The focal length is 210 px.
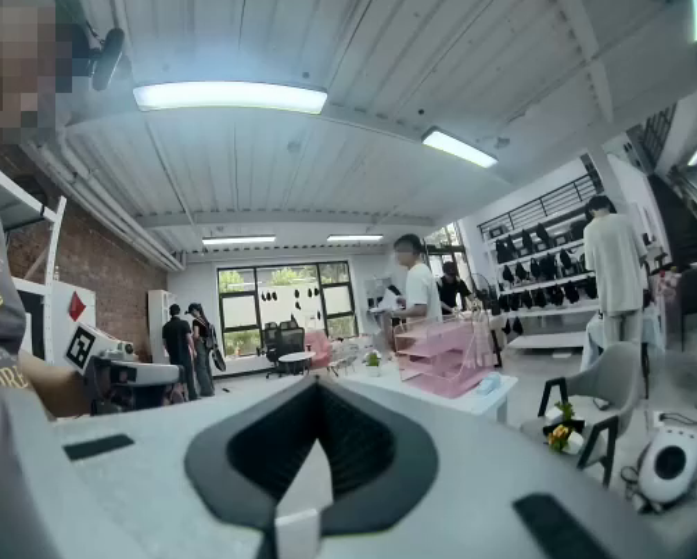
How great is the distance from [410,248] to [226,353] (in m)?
4.43

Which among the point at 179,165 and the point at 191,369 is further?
the point at 191,369

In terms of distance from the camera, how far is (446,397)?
0.69 meters

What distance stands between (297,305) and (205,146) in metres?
3.85

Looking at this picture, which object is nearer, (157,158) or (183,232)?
(157,158)

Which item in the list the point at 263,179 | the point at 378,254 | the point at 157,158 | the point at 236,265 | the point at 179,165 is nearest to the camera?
the point at 157,158

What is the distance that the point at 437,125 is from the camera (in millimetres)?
1853

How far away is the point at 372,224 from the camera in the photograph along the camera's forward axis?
3.86 m

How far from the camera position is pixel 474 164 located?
2.41 m

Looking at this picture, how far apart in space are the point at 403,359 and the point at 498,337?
2647 millimetres

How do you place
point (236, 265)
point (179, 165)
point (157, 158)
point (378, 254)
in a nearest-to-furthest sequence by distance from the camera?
point (157, 158)
point (179, 165)
point (236, 265)
point (378, 254)

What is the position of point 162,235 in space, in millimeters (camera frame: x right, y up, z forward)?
(-3219, 780, 2789)

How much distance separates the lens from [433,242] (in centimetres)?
701.4

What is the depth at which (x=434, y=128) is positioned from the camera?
1518 millimetres

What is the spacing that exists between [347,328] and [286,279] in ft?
6.34

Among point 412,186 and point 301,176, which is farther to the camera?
point 412,186

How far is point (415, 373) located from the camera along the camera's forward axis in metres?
0.88

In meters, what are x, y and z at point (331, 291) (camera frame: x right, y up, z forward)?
(-0.410, -0.310, 5.136)

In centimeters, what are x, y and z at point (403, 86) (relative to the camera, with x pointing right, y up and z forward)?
(50.9, 160.5, 137.3)

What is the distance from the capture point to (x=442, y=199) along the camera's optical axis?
363.4 centimetres

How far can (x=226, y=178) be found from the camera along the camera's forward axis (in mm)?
2047

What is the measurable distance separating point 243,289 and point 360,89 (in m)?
4.35

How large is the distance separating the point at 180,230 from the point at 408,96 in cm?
376.6
